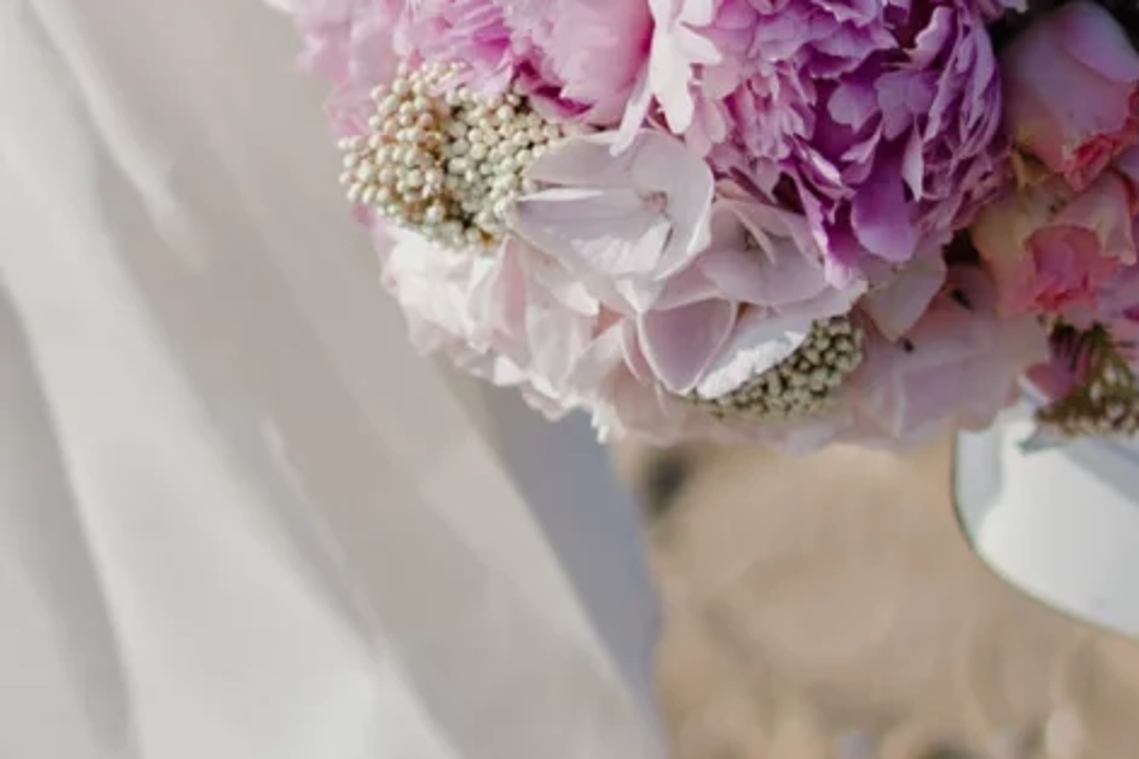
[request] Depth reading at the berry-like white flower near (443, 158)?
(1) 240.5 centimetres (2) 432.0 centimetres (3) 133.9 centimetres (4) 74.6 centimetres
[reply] (4)
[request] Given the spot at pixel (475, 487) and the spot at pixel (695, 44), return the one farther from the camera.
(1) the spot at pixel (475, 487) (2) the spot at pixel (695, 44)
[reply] (1)
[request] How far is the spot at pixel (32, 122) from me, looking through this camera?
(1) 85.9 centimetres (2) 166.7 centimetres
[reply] (1)
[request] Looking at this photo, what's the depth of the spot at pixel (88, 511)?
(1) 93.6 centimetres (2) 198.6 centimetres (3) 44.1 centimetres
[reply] (1)
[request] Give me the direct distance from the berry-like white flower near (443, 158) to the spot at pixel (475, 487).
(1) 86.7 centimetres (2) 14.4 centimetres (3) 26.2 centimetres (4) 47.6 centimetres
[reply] (3)
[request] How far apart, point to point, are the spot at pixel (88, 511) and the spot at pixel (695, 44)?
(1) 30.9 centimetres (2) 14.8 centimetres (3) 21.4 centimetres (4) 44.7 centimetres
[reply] (1)
